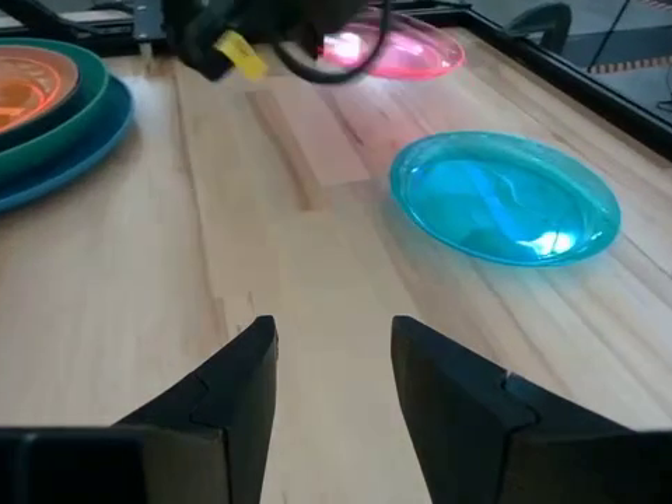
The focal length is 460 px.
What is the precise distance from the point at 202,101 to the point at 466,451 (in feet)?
1.435

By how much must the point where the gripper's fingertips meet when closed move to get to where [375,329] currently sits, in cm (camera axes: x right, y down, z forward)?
(2.0, 2.4, 14.6)

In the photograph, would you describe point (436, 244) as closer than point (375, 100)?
Yes

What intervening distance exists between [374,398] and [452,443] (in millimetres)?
153

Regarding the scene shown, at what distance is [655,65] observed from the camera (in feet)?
8.888

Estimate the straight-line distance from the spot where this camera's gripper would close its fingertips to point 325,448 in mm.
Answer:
119

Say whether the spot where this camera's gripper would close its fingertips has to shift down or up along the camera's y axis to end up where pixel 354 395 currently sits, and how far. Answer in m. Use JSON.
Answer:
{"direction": "down", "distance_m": 0.052}

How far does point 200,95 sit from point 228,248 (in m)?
0.228

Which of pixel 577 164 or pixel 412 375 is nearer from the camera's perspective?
pixel 412 375

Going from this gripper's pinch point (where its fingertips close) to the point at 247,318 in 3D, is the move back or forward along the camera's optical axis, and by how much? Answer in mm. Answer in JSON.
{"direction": "forward", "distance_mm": 145}

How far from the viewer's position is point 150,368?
0.226m

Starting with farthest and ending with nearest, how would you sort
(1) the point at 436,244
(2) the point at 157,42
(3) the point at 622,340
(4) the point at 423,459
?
(2) the point at 157,42 > (1) the point at 436,244 > (3) the point at 622,340 > (4) the point at 423,459

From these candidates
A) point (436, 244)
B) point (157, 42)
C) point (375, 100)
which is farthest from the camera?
point (157, 42)

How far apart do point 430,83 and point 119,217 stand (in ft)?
1.153

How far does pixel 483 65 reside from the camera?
54.1 cm

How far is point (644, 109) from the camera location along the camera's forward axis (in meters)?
0.434

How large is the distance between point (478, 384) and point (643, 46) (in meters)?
3.622

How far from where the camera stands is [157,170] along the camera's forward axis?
1.156 ft

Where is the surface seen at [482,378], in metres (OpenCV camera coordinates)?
(0.023, 0.020, 0.075)

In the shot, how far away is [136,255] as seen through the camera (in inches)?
11.19

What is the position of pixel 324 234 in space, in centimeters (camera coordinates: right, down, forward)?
(-0.9, -1.2, 31.1)

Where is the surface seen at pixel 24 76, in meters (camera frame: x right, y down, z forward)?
(-0.272, -0.154, 0.373)

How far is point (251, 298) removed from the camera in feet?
0.870

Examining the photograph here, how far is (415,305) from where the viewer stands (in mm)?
270

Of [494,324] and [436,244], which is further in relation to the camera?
[436,244]

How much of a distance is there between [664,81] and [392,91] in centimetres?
277.7

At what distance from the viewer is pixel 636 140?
1.407 feet
